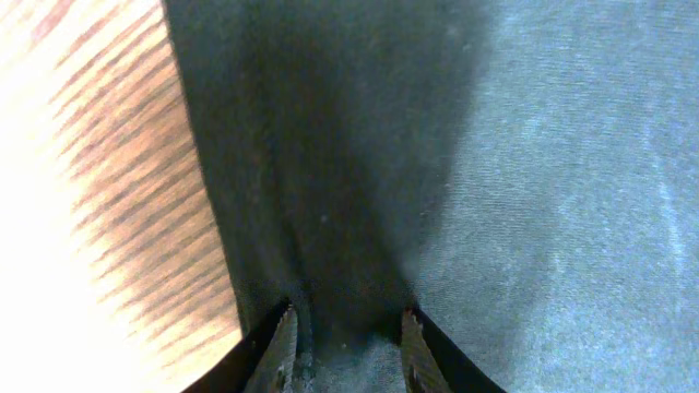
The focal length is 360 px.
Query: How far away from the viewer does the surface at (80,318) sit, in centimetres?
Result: 10.0 centimetres
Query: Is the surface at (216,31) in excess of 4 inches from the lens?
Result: no
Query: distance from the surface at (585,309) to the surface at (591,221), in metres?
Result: 0.025 metres
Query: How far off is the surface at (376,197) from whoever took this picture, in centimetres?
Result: 8.5 centimetres
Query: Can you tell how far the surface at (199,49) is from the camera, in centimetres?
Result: 7.3 centimetres
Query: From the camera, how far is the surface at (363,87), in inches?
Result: 3.0 inches
